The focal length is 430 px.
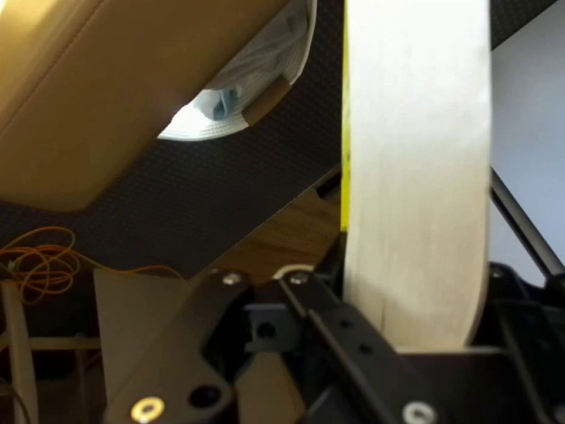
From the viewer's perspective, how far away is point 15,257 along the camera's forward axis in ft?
5.041

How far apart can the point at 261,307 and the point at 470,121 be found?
0.078 metres

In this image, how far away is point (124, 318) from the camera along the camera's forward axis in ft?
5.722

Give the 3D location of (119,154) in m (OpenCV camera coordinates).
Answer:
(-0.126, -0.045, 0.346)

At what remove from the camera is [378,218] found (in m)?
0.126

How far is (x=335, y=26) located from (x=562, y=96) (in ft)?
2.191

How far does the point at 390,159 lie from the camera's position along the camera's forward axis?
4.90 inches

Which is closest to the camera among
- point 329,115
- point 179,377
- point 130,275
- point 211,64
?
point 179,377

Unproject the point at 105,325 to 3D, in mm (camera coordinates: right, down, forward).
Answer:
(-660, 428, 1679)

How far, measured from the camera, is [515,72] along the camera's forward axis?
4.108ft

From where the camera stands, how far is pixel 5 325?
1854 mm

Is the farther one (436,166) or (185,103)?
(185,103)

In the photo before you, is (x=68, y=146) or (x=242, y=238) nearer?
(x=68, y=146)

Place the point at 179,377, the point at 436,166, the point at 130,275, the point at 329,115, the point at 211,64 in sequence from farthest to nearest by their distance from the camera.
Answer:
the point at 130,275
the point at 329,115
the point at 211,64
the point at 436,166
the point at 179,377

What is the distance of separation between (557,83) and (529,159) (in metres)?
0.221

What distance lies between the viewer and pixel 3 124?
0.301 metres

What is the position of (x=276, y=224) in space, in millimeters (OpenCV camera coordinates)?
(-24, 56, 2006)

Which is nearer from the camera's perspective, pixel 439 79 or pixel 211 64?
pixel 439 79

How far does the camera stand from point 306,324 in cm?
9.8

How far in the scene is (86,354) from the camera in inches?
74.79

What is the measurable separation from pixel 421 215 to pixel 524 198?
4.198ft

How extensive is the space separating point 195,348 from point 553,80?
1.394 metres

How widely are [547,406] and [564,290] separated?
56 millimetres
